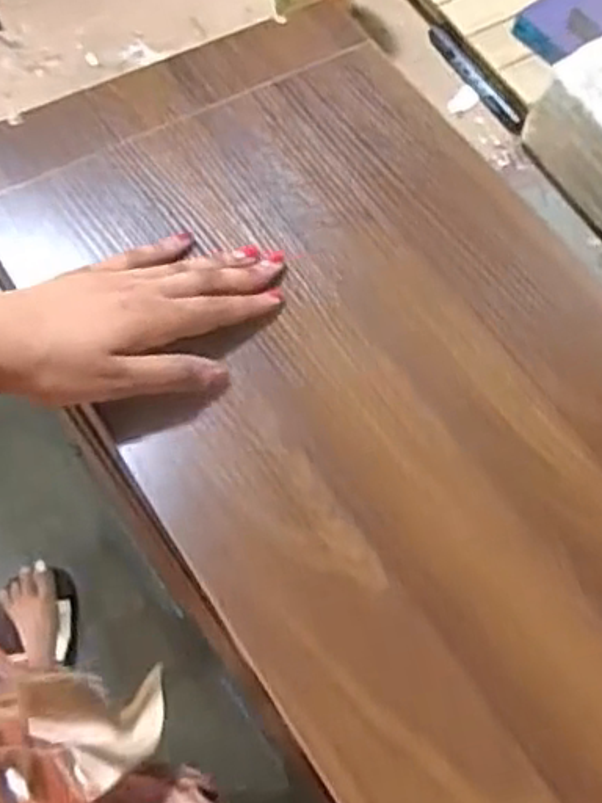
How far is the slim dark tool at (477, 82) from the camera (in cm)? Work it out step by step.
Edges: (432, 25), (522, 127)
True size parallel to the image plane ≈ 12.1 cm
Size in pixels = √((522 − 432)² + (127 − 25)²) = 136 px
Focal length ≈ 950 px
Distance = focal length × true size / size in pixels = 950 × 12.1 / 136 = 84.5 cm
